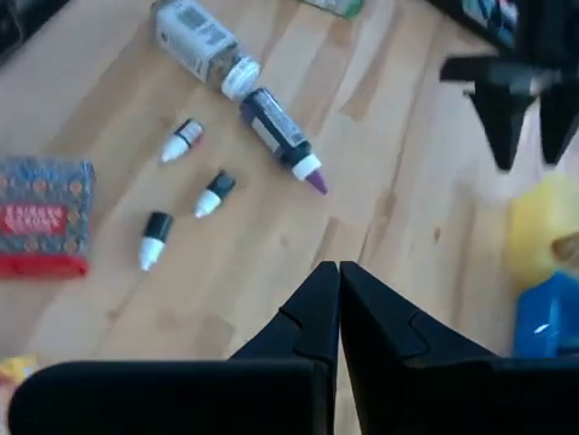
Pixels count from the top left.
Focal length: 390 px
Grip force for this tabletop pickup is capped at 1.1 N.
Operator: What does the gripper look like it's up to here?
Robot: It appears to be positioned over a table of scattered items, perhaps to pick one up, though no grasp is happening yet.
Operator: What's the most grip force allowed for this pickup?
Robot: 1.1 N
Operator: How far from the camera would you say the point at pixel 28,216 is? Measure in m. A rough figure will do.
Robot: 0.28 metres
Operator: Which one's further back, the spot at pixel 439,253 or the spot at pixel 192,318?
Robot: the spot at pixel 439,253
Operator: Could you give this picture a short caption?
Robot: A robot gripper hovers over a wooden table scattered with small bottles, a jar and other items.
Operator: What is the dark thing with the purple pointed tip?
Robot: It is a small squeeze bottle with a dark body, a white collar and a purple pointed tip.
